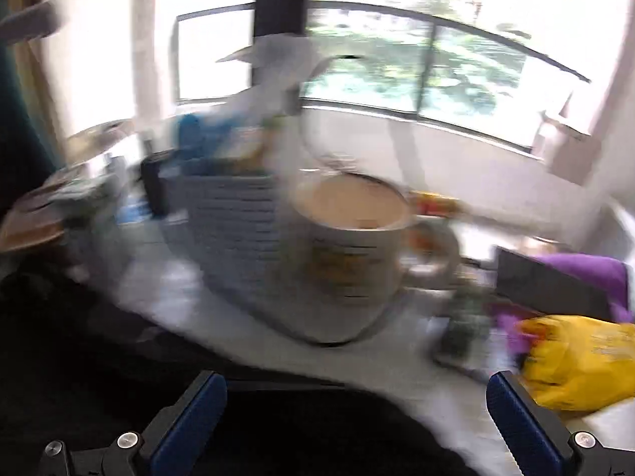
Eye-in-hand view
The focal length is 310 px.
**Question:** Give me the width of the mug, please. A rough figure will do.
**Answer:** 5 in.

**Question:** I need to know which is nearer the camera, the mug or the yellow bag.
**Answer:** The yellow bag.

